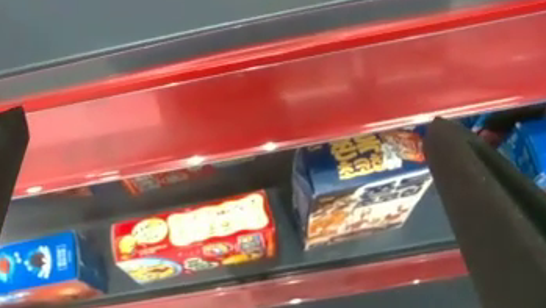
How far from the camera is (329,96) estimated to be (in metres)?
0.174

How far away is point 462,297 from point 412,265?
38.0 cm

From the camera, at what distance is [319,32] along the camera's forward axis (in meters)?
0.164

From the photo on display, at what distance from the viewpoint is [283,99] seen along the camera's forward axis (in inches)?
6.76

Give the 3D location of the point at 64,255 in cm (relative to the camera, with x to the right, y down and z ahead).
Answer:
(-18.7, 9.2, 43.4)

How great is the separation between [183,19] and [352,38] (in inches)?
2.07

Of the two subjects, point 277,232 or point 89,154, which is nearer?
point 89,154

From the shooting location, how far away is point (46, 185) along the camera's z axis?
0.175 metres

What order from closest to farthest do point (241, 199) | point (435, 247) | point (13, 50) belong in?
1. point (13, 50)
2. point (241, 199)
3. point (435, 247)

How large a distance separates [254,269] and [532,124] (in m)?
0.272

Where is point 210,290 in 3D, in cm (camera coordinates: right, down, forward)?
(-6.4, 13.6, 50.5)

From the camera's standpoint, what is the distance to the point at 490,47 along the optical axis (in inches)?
6.88

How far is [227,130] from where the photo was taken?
175 millimetres

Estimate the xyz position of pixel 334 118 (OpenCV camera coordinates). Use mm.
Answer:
(20, -12, 180)

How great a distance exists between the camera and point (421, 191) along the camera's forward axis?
451 millimetres

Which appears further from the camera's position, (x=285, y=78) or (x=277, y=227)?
(x=277, y=227)

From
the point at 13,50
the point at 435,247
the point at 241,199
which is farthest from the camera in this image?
the point at 435,247

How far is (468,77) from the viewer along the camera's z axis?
17.9 cm

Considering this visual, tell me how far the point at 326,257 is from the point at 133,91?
0.388 metres

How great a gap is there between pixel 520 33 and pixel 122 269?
379 millimetres

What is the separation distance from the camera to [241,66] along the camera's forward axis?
0.162m

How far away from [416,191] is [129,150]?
0.322 meters
